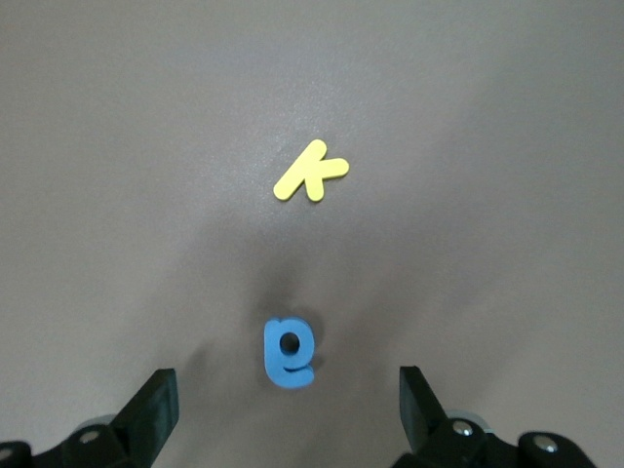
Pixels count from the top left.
Prompt: please estimate depth for the yellow letter at (310, 175)
I need it in cm. Round it. Just the number.
Response: 18

Prompt: For this image, determine the depth of point (481, 43). I need it in cm. Round it. Just the number.
Response: 19

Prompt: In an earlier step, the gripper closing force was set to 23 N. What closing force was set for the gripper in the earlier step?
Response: 23 N

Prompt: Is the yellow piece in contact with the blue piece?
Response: No, the two pieces are apart from each other.

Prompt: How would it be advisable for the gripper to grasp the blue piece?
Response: Gently, by its outer edges

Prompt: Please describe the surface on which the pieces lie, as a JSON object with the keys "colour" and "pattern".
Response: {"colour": "grey", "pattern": "plain"}

Prompt: Tell me how far into the scene point (210, 287) sits, measured from the camera. I need it in cm. Round it. Just the number.
Response: 19

